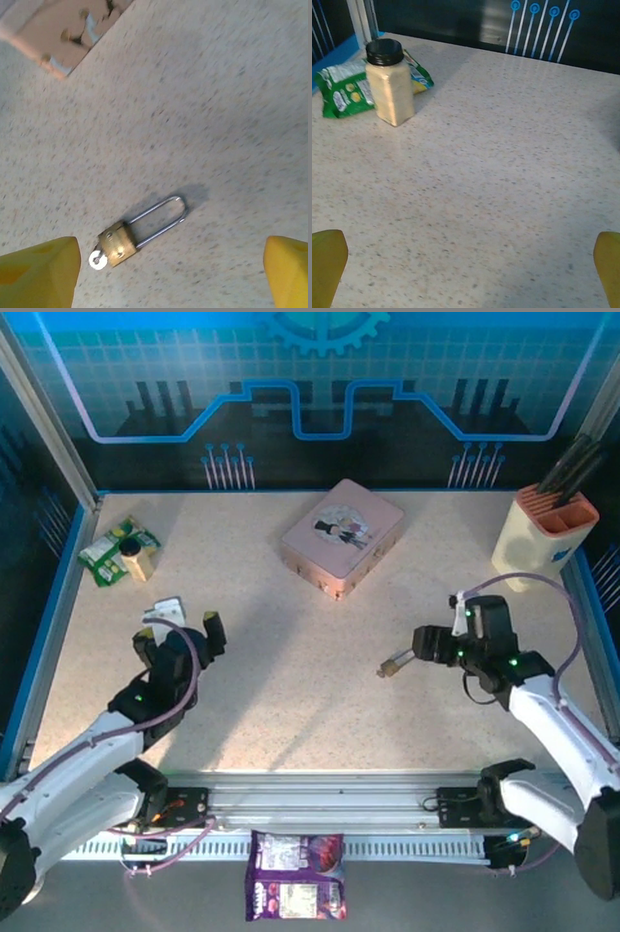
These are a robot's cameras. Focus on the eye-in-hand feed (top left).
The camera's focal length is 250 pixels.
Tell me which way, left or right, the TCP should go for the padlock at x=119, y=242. left
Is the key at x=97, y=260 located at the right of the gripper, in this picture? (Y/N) N
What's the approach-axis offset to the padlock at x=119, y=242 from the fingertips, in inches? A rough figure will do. 3
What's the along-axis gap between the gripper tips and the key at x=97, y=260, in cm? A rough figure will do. 9
